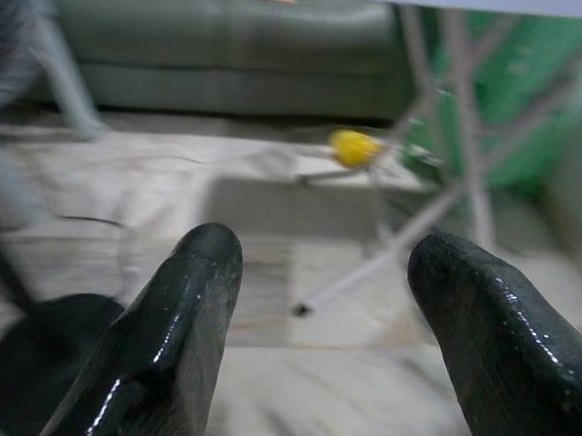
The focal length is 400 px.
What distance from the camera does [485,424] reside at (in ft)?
0.228

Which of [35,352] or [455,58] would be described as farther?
[35,352]

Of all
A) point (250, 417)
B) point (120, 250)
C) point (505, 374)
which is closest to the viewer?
point (505, 374)

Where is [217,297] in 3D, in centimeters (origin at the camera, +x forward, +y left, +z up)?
(7.8, 1.4, -1.6)

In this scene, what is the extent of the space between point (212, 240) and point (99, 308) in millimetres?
851

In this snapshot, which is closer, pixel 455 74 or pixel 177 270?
pixel 177 270

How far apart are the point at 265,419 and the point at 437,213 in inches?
20.07

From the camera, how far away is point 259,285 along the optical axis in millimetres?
923

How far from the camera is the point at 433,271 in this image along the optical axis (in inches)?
3.48

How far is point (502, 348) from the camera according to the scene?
63 millimetres

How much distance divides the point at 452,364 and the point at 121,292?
0.899 metres

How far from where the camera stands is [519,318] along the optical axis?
0.203ft

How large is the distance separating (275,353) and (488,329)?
79.9 centimetres

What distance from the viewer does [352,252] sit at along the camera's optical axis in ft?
3.304

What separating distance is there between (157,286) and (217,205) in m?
1.055

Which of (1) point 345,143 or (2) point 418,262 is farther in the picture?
(1) point 345,143

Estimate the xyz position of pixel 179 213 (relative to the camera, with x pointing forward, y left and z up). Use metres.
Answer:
(1.072, 0.299, 0.014)

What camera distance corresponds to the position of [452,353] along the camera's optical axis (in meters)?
0.082

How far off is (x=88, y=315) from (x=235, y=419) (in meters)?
0.365

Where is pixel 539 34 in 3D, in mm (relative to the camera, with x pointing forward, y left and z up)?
(846, -546, 403)

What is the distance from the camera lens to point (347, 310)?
0.889m

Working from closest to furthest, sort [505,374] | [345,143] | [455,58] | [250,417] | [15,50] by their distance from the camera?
[505,374] → [15,50] → [455,58] → [250,417] → [345,143]

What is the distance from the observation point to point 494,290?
0.068 meters
